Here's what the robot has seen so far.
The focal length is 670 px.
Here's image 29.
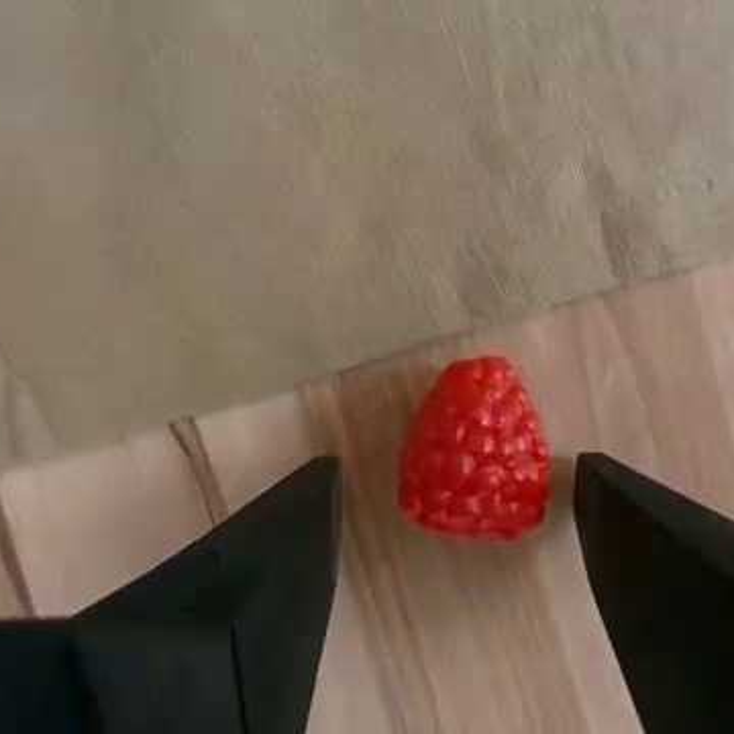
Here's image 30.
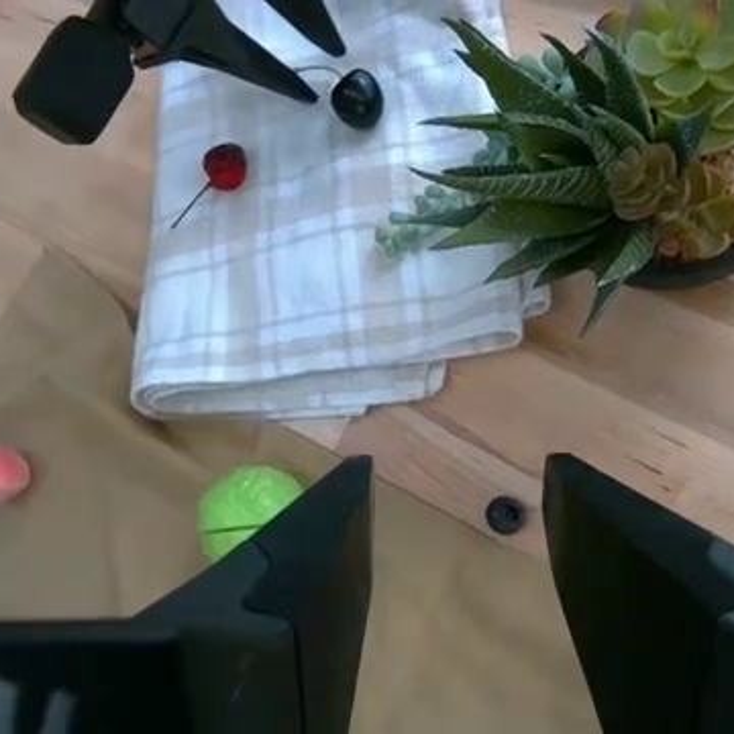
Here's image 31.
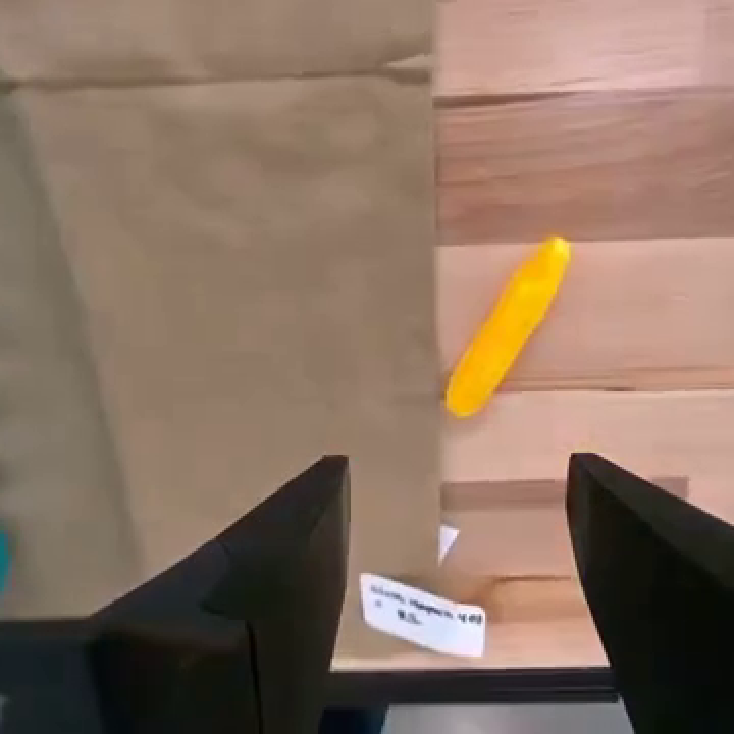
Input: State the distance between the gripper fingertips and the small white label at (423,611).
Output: My estimate: 17.2 cm.
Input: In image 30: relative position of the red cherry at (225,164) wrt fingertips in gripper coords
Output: 10.0 cm to the left, 3.5 cm up and 25.6 cm forward in the hand's frame.
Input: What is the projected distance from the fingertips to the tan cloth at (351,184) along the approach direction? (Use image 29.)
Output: I'd say 2.2 cm.
